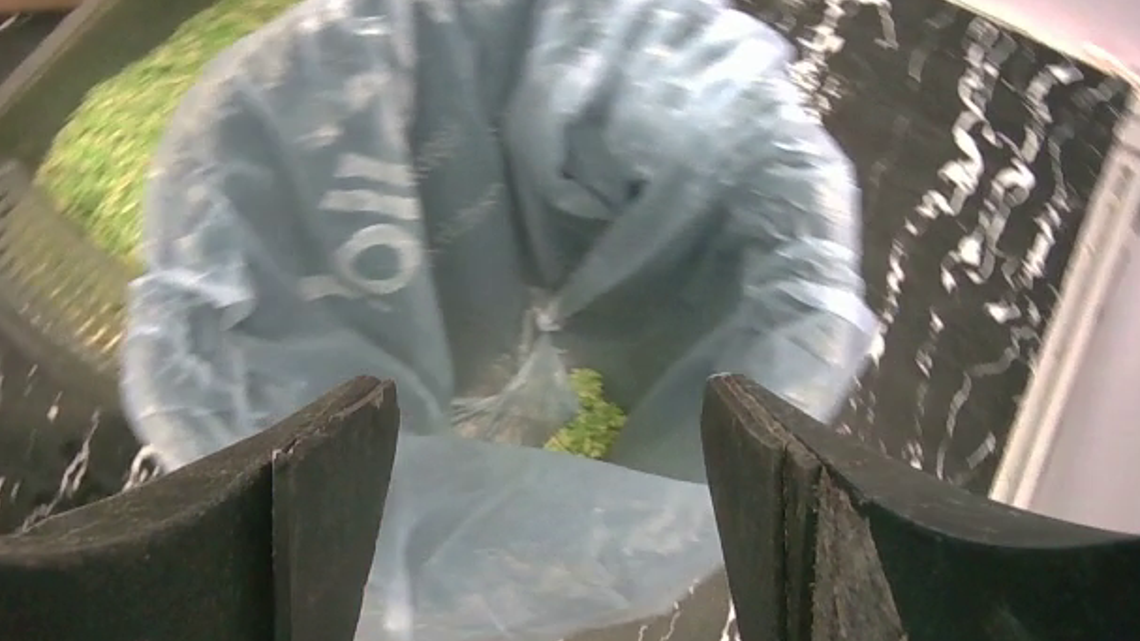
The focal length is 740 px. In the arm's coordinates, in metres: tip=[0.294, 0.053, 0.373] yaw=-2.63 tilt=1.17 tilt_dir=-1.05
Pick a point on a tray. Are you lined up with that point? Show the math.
Tray: pixel (47, 286)
Where the gripper would land, going straight down: (541, 470)
Error right in the image ≈ -0.300 m
Error up in the image ≈ 0.104 m
Image right, in the arm's axes = (cos(yaw), sin(yaw)) = (cos(-2.63), sin(-2.63)) = (-0.872, -0.490)
Image up, in the arm's axes = (-sin(yaw), cos(yaw)) = (0.490, -0.872)
Move = error right × image right + error up × image up = -0.300 × (-0.872, -0.490) + 0.104 × (0.490, -0.872) = (0.313, 0.056) m
Goal = tip + move = (0.294, 0.053) + (0.313, 0.056) = (0.607, 0.109) m
Length of the move = √(0.313² + 0.056²) = 0.318 m
Lined up (within 0.02 m)? 0.318 ≥ 0.02, so no
